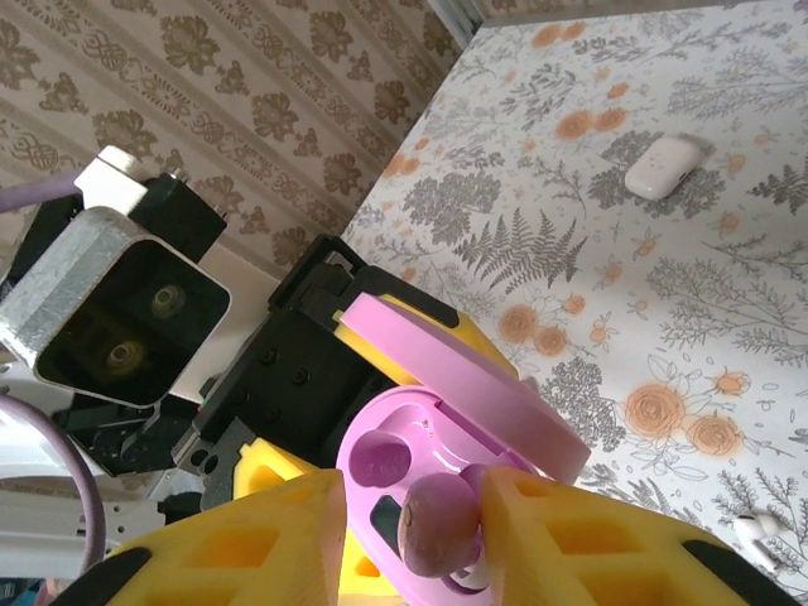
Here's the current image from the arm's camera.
What is the lateral distance, with direction, from the gripper tips to the white case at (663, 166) in cm? No need to be exact.
right: 23 centimetres
Needed: the hand-frame displacement taking the fingertips to the white earbud. Report lengths in cm. No need to be exact.
right: 22 centimetres, down: 18 centimetres, forward: 14 centimetres
If the end effector travels 20 centimetres straight along where it's pointed, does it stop short of the white case?
yes
